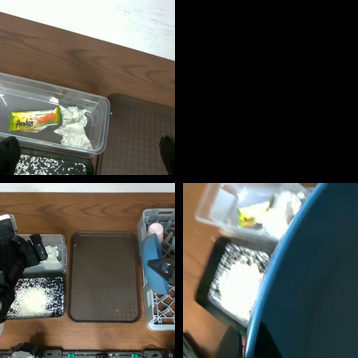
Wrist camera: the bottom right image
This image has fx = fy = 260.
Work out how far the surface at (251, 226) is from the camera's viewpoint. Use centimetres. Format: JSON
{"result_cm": 62.4}

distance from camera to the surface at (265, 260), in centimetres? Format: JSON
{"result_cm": 57.5}

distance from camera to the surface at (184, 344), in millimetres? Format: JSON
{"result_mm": 699}

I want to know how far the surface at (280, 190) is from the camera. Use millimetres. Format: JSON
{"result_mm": 569}

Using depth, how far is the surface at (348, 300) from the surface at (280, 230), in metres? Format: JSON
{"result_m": 0.396}

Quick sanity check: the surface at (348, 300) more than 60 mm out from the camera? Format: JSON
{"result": true}

